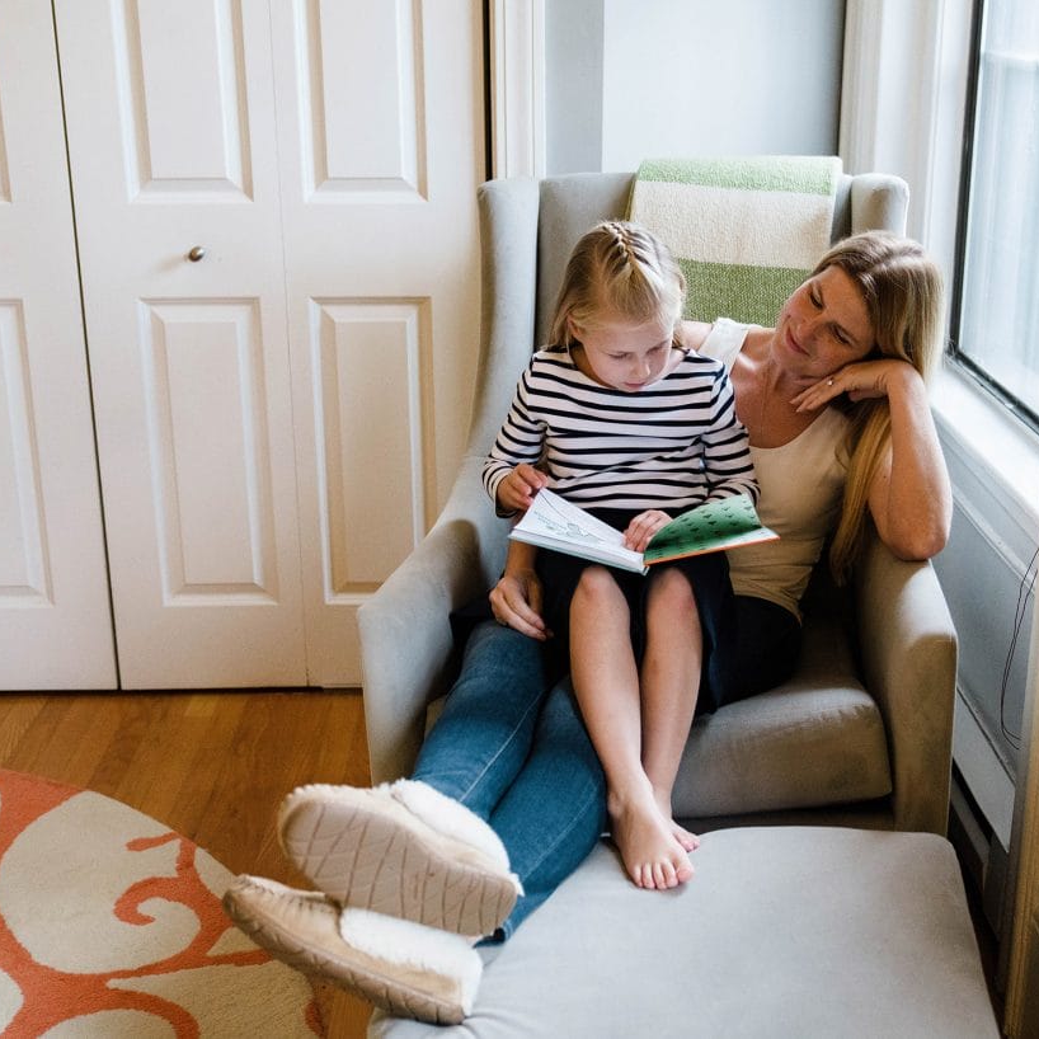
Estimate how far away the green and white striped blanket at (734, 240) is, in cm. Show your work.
Edge pixels: (627, 215), (835, 215)
True size ≈ 32.9 cm
Apparent size = 835 − 627 = 208 px
Focal length ≈ 1430 px
Depth = focal length × true size / apparent size = 1430 × 32.9 / 208 = 226.2 cm
